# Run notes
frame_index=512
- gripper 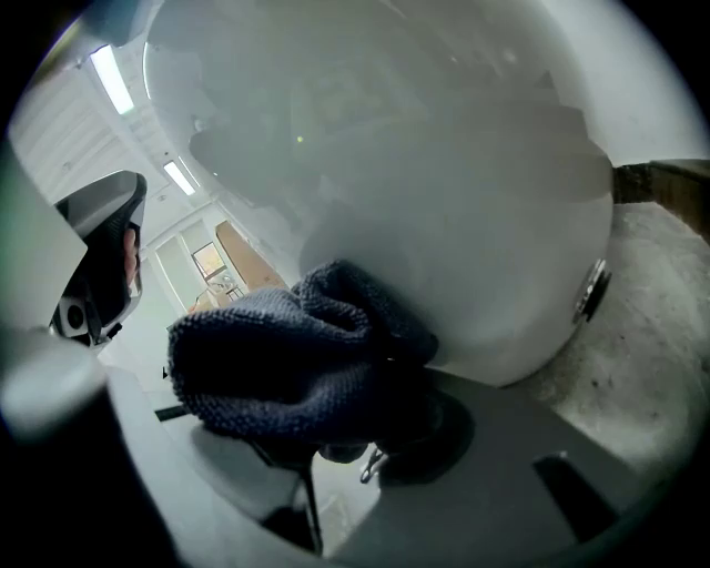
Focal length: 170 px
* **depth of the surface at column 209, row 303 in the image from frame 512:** 2.43 metres
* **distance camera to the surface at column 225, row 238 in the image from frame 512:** 0.89 metres
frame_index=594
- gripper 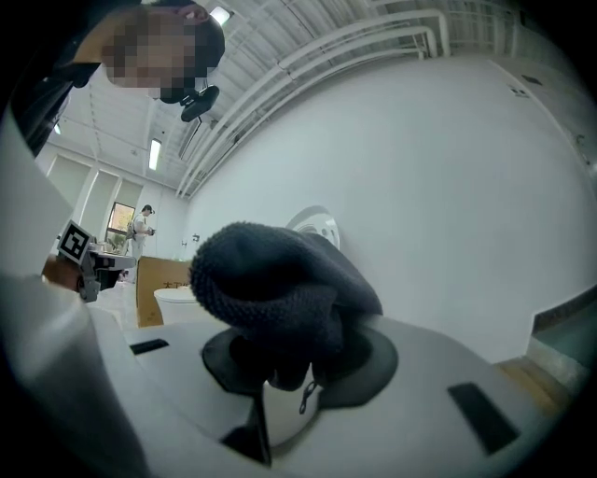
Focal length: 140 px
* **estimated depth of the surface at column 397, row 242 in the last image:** 0.56 metres
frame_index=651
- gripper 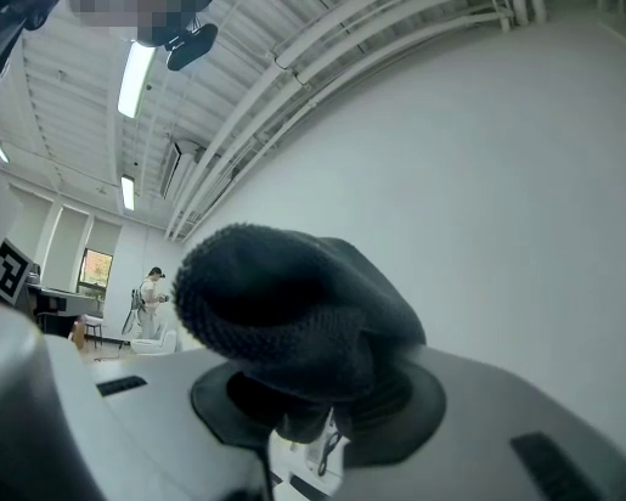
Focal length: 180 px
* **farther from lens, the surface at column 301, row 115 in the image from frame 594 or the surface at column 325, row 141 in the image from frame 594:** the surface at column 301, row 115 in the image from frame 594
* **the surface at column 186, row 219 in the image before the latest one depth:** 3.26 metres
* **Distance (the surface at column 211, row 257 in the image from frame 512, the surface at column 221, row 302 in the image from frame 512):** 1.65 metres
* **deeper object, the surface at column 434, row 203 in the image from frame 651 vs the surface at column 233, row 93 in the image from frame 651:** the surface at column 233, row 93 in the image from frame 651
